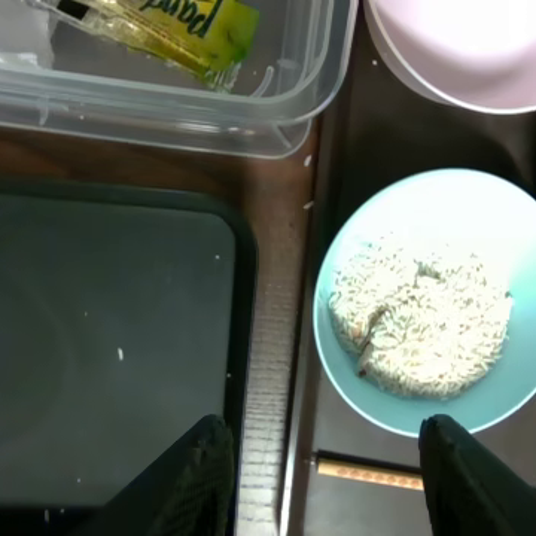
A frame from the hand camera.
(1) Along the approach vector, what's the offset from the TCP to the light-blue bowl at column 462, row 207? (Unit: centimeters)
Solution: Approximately 14.8 cm
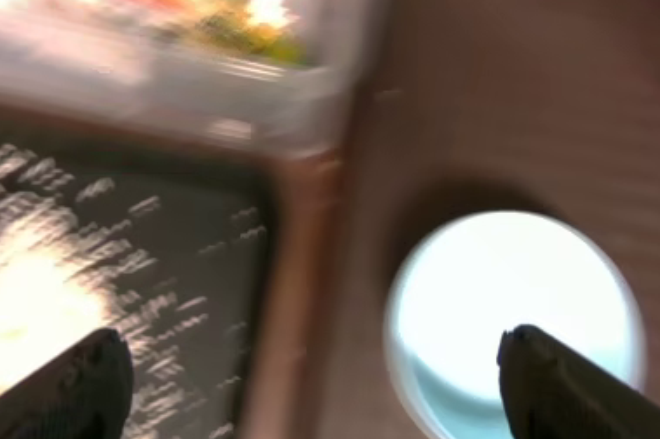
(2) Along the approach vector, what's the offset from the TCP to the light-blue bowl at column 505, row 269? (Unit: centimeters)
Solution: Approximately 18.1 cm
